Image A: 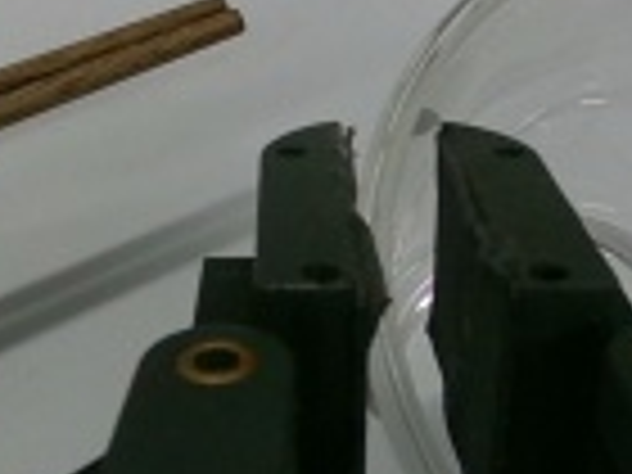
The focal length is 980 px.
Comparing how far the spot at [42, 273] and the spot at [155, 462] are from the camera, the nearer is the spot at [155, 462].
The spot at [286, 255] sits 8 cm from the camera.
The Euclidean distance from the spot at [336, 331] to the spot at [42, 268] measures 14 cm.
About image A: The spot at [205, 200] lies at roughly 22 cm from the camera.
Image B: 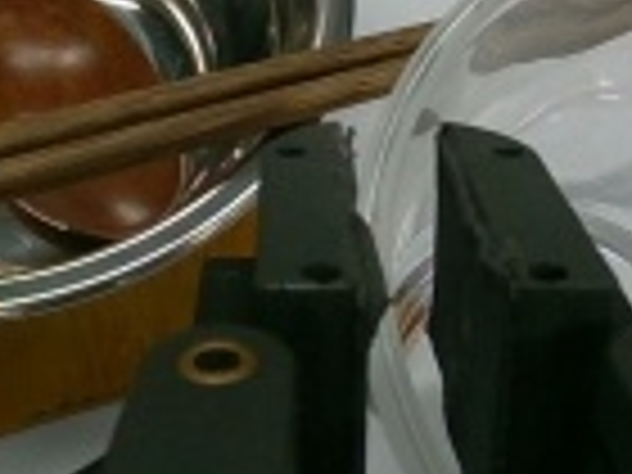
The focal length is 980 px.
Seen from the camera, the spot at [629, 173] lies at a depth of 18 cm.
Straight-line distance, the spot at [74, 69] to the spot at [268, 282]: 13 cm.
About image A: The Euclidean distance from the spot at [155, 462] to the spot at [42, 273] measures 15 cm.
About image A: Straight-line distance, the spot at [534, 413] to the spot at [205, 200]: 15 cm.
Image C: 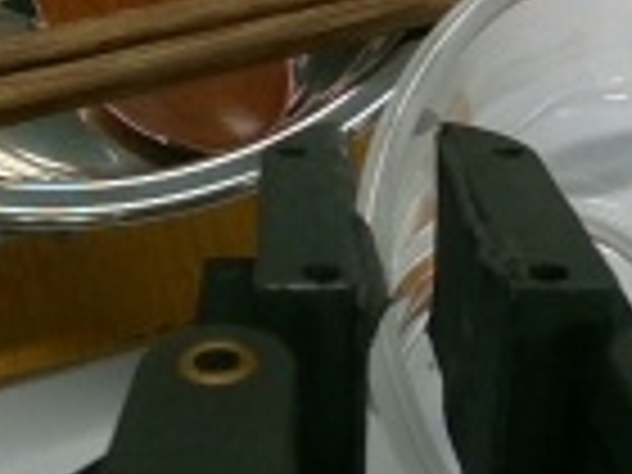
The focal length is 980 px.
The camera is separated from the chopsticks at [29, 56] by 13 cm.
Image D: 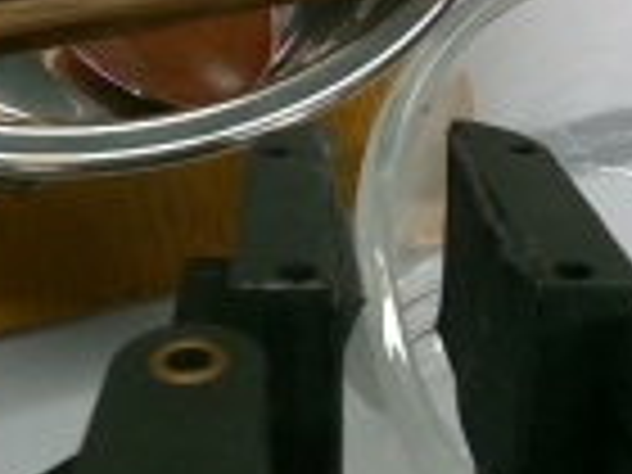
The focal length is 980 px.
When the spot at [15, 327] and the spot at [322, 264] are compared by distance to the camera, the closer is the spot at [322, 264].
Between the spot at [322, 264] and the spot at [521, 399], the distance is 2 cm.
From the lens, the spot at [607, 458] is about 8 cm away.
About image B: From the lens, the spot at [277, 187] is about 10 cm away.
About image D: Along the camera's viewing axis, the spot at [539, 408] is 8 cm out.
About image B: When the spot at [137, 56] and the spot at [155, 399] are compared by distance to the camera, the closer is the spot at [155, 399].
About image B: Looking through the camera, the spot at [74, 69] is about 20 cm away.
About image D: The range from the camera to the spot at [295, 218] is 9 cm.
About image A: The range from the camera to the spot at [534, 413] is 8 cm.
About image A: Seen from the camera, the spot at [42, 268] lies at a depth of 21 cm.
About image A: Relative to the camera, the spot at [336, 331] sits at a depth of 8 cm.
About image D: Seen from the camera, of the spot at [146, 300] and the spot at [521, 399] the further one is the spot at [146, 300].
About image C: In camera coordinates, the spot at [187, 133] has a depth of 18 cm.
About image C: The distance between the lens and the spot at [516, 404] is 8 cm.
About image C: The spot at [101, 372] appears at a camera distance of 18 cm.
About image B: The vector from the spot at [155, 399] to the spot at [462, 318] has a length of 3 cm.
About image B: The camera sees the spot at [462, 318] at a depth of 9 cm.
